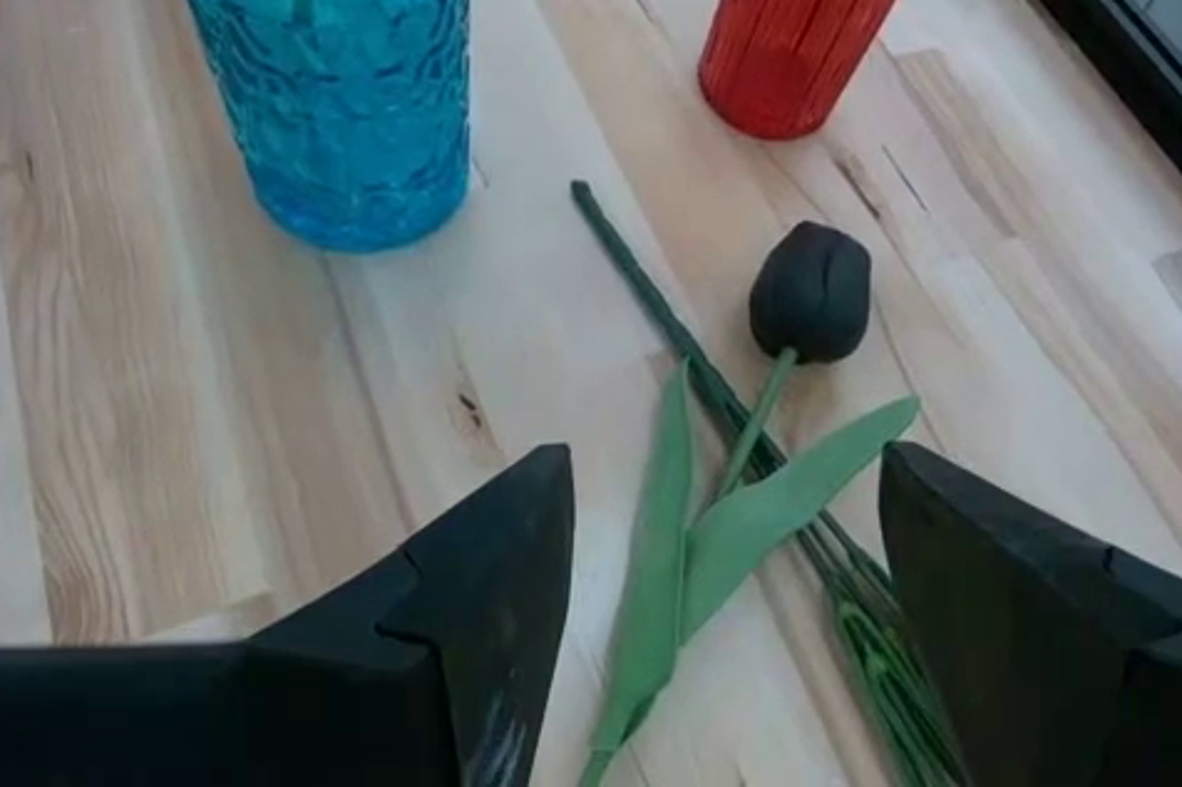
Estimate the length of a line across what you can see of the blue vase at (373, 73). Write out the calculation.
Real size ≈ 5.8 cm
Endpoints: (212, 73), (468, 73)
Size in pixels = 468 - 212 = 256 px
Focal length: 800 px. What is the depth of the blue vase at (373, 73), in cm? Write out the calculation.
Depth = focal length * real size / size in pixels = 800 * 5.8 / 256 = 18.1 cm
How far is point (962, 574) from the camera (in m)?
0.082
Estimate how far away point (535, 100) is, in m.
0.274
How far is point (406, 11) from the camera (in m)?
0.170
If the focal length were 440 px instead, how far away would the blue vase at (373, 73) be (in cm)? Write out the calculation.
Depth = focal length * real size / size in pixels = 440 * 5.8 / 256 = 10.0 cm
